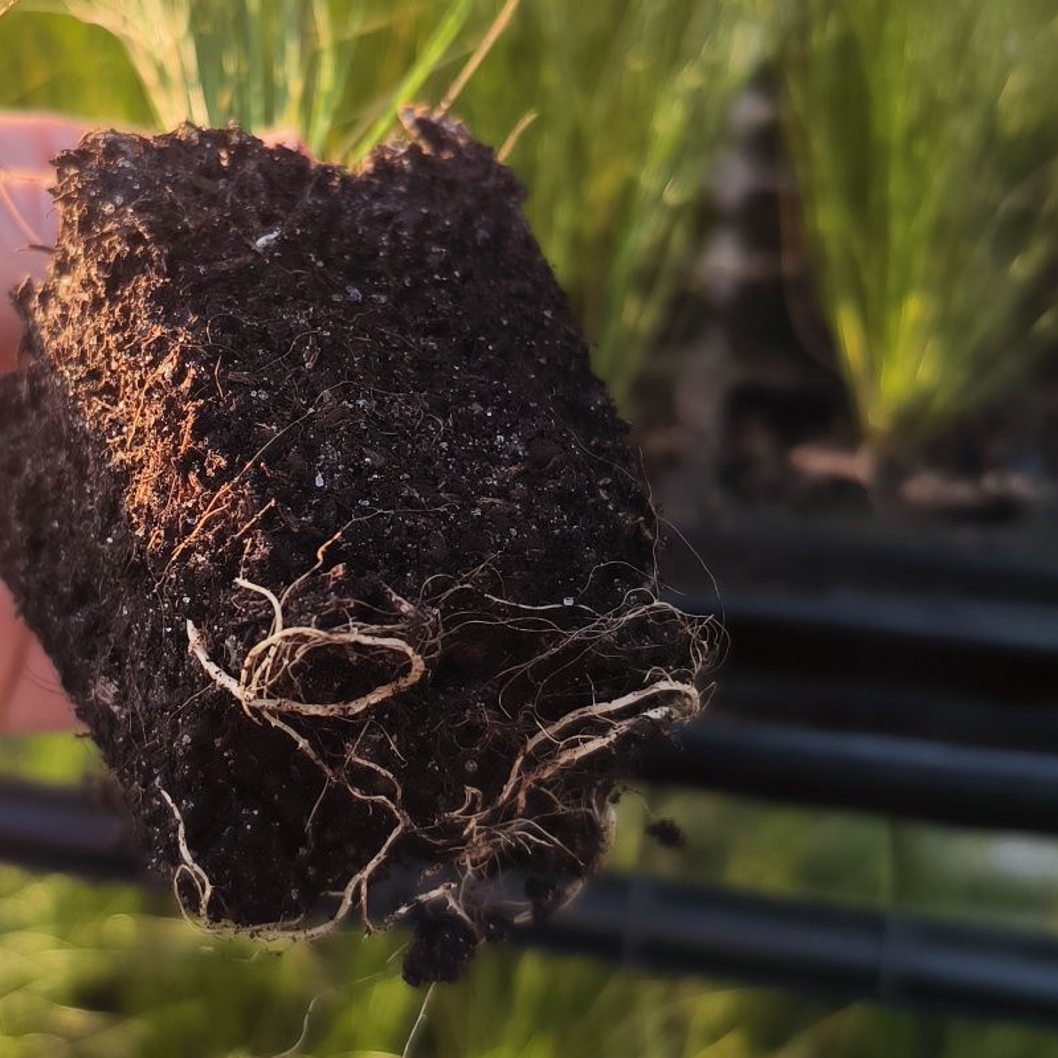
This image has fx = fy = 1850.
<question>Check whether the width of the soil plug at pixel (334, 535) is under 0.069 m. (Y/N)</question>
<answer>Y</answer>
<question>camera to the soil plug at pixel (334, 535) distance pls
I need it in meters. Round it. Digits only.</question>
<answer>0.15</answer>
